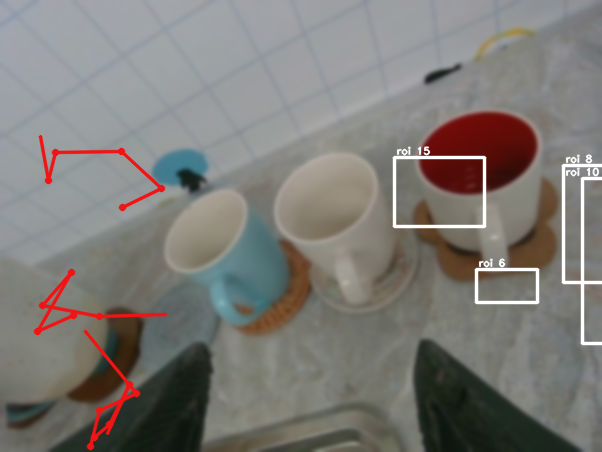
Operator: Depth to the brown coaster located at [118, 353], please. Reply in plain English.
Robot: It's 41.2 cm away.
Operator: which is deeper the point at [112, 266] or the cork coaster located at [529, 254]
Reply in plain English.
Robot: It would be the point at [112, 266].
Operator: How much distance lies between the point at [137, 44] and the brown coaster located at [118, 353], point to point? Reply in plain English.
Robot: ~35.2 cm
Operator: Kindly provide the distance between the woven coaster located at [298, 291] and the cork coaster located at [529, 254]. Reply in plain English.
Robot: Around 20.1 cm.
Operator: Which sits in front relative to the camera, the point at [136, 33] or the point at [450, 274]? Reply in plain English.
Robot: The point at [450, 274], I think.
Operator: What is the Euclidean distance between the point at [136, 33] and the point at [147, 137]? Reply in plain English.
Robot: About 14.0 cm.
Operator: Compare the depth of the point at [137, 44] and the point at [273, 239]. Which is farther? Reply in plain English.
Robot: The point at [137, 44] is more distant.
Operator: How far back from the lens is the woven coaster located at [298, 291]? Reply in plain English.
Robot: 36.1 cm.
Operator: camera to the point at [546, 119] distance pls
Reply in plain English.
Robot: The point at [546, 119] sits about 35.7 cm away.
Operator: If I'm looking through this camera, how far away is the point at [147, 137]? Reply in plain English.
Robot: 50.9 cm from the camera.
